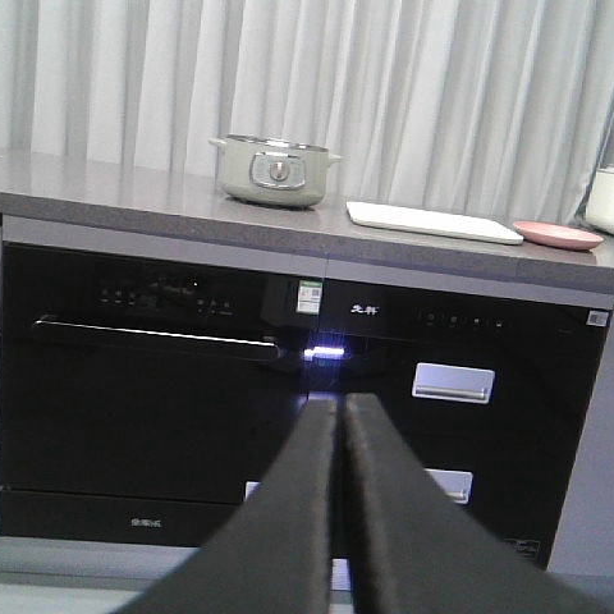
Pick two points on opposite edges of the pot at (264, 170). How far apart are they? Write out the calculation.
Physical span ≈ 23.4 cm
Opposite edges: (220, 165), (325, 178)
Span in the image = √((325 - 220)² + (178 - 165)²) = 106 px
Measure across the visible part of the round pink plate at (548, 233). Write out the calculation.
Physical span ≈ 17.6 cm
Opposite edges: (517, 229), (600, 242)
Span in the image = √((600 - 517)² + (242 - 229)²) = 84 px
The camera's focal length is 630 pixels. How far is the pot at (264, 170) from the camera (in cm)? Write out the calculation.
Depth = focal length · physical span / span in the image = 630 · 23.4 / 106 = 139.1 cm
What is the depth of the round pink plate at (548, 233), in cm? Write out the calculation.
Depth = focal length · physical span / span in the image = 630 · 17.6 / 84 = 132.0 cm
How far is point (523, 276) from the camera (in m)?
1.24
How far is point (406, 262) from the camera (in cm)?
120.8
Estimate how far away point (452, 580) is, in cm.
6.3
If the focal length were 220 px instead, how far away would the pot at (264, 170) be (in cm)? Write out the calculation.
Depth = focal length · physical span / span in the image = 220 · 23.4 / 106 = 48.6 cm
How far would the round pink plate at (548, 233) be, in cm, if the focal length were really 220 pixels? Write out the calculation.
Depth = focal length · physical span / span in the image = 220 · 17.6 / 84 = 46.1 cm
